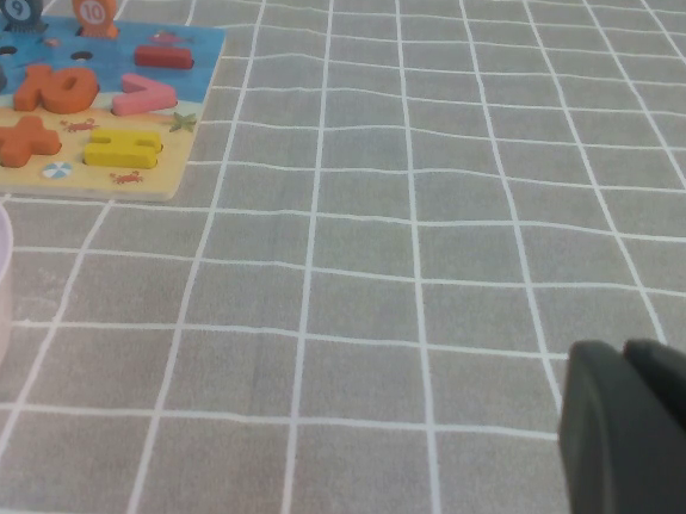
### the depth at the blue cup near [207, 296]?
I can't tell, because I don't see any blue cup.

